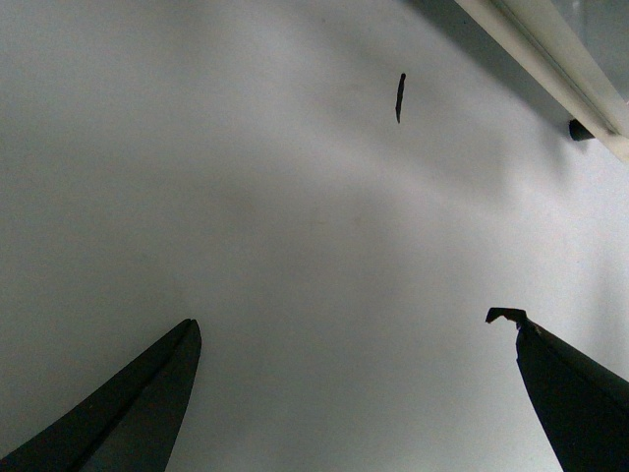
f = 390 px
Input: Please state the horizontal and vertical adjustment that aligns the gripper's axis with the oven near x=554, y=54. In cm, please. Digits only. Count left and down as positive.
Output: (-9.7, -5.5)
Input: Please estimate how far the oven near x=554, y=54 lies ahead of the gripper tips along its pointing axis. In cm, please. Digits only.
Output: 11.2
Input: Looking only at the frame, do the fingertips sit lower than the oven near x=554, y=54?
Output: yes
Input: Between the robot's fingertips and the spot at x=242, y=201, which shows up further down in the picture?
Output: the robot's fingertips
